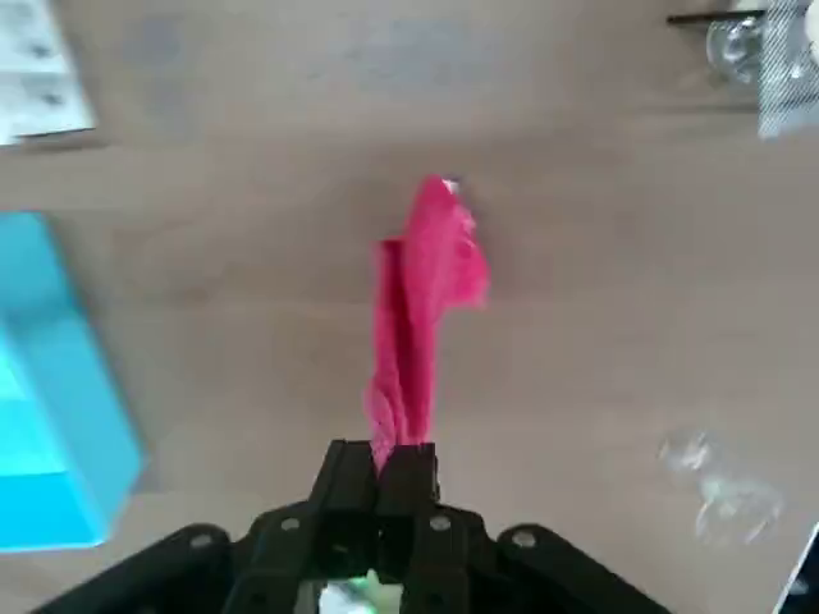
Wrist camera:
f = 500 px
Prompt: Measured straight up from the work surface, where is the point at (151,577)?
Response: 382 mm

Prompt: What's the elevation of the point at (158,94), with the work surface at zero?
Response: 0 mm

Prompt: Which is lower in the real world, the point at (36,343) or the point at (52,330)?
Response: the point at (52,330)

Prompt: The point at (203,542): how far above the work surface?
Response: 373 mm

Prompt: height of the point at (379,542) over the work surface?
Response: 362 mm

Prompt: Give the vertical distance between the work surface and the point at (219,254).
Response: 0 mm

